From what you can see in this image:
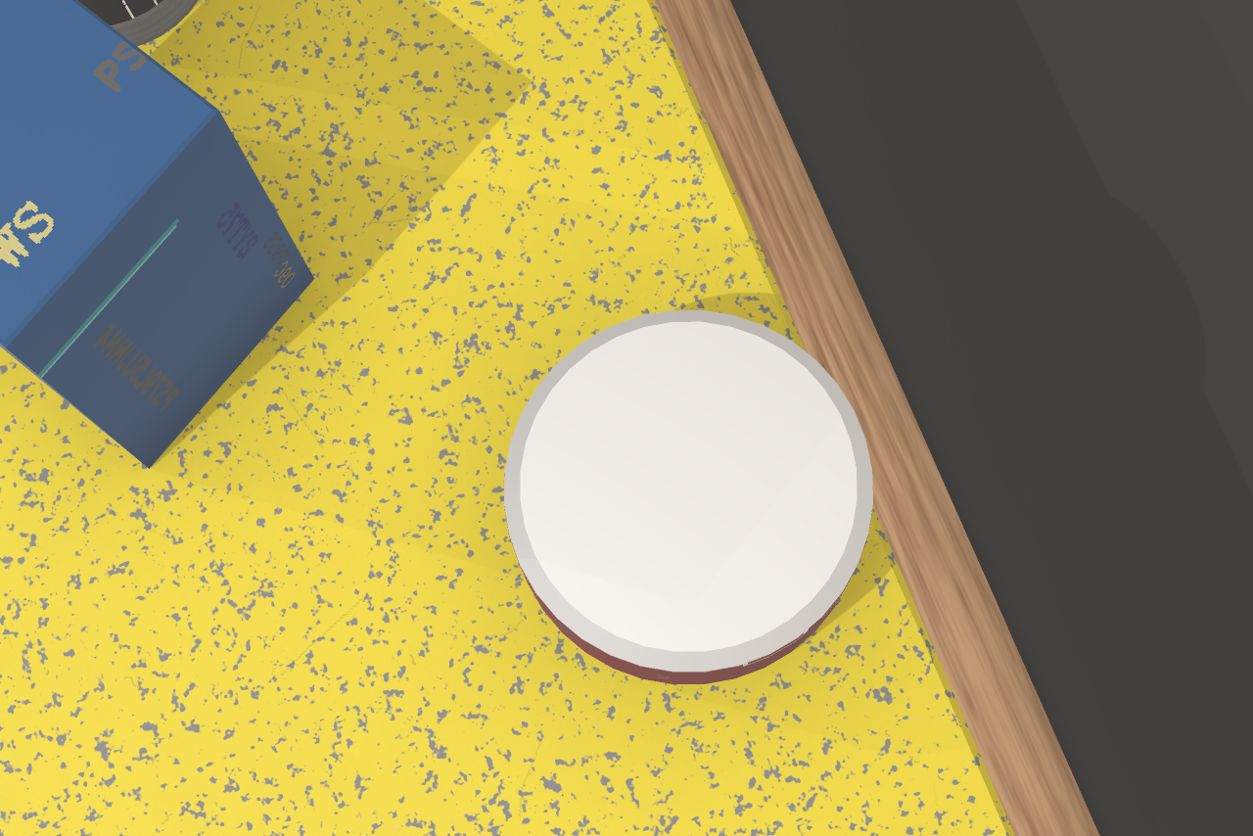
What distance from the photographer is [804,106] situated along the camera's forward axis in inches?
52.14

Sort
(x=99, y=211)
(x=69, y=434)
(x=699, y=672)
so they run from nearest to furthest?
(x=99, y=211) < (x=699, y=672) < (x=69, y=434)

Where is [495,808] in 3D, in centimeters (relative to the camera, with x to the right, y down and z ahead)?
(-3.1, 9.2, 48.3)

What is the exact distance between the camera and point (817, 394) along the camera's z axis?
1.540 feet

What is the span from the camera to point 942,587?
4.360 feet

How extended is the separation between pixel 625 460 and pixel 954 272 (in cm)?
67.3

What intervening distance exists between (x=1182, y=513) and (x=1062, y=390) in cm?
12.4

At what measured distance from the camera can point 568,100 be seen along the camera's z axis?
525 millimetres

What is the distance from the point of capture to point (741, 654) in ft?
1.50

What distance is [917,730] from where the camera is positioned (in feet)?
1.59

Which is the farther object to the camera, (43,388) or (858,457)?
(43,388)

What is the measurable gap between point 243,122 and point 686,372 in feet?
0.46

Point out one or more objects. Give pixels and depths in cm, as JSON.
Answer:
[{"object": "can", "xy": [688, 495], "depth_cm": 46.4}]

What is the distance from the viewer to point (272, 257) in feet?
1.58

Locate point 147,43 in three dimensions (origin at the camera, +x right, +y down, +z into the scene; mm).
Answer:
(-125, -98, 531)

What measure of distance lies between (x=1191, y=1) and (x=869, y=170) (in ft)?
1.78

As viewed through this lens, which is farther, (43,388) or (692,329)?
(43,388)

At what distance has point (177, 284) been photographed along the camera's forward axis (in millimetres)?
445
